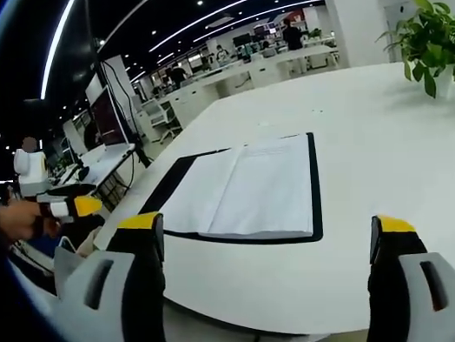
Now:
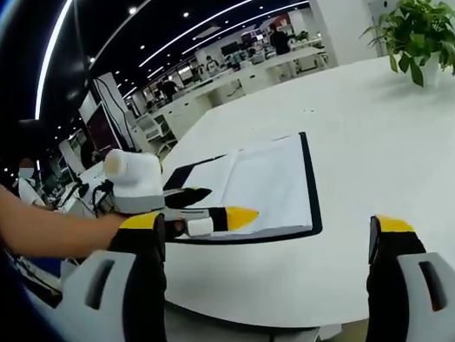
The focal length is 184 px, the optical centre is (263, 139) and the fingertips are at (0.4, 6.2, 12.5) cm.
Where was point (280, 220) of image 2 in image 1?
[281, 224]
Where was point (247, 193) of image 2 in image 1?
[248, 192]
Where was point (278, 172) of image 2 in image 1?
[282, 172]
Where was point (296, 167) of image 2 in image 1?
[301, 168]
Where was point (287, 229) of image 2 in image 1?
[288, 233]
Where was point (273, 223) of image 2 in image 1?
[274, 225]
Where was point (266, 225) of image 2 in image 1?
[266, 227]
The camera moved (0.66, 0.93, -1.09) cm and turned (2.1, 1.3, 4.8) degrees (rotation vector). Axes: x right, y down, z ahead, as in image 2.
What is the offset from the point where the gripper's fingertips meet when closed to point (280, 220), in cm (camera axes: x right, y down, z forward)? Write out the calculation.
Match in image 1: (281, 224)
Lens distortion: small
Corrected for the turn = (281, 224) rotated by (-2.1, -1.3, -4.8) degrees = (285, 230)
Shift in y = 230 - 220 = 10 px
Pixels from centre = 230 - 139 = 91 px
Depth = (focal length × move down - pixels from centre × move ahead) / shift = (184 × 0.93 - 91 × (-1.09)) / 10 = (171.12 - (-99.19)) / 10 = 270.31 / 10 = 27.0 cm
Right of the camera ≈ 2.8 cm
Down from the camera ≈ 12.8 cm
From the fingertips = (right, down, depth) - fingertips = (2.8, 12.8, 27.0) - (0.4, 6.2, 12.5) = (2.4, 6.6, 14.5) cm
If I closed now, would that point be between the fingertips? no
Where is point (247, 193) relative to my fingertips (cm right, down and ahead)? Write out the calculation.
Match in image 1: (248, 192)
Lens distortion: small
Corrected for the turn = (248, 192) rotated by (-2.1, -1.3, -4.8) degrees = (248, 201)
Shift in y = 201 - 193 = 8 px, too small to triangulate
Depth by eye ≈ 36.8 cm
Right of the camera ≈ -3.4 cm
Down from the camera ≈ 11.1 cm
From the fingertips = (right, down, depth) - fingertips = (-3.4, 11.1, 36.8) - (0.4, 6.2, 12.5) = (-3.8, 4.9, 24.3) cm
If I closed now, would that point be between the fingertips? no
